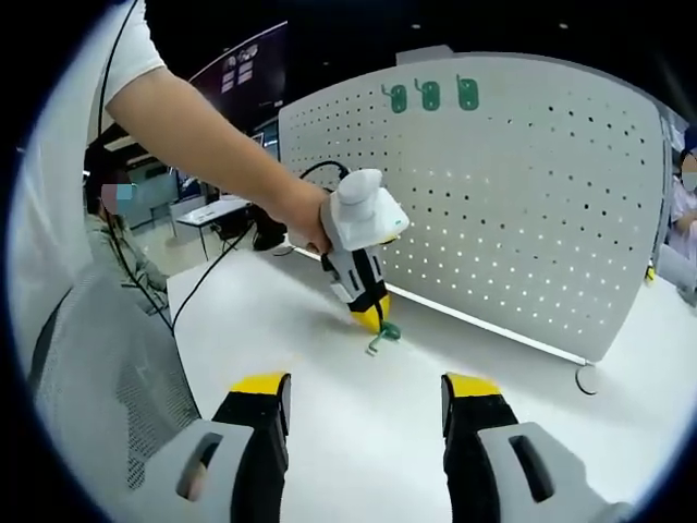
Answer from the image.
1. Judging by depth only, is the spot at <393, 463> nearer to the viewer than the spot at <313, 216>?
Yes
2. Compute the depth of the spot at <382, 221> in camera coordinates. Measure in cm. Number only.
21.3
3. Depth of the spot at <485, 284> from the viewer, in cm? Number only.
28.3
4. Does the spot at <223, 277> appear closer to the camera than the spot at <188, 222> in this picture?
Yes
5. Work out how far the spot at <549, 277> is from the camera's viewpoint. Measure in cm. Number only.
21.4
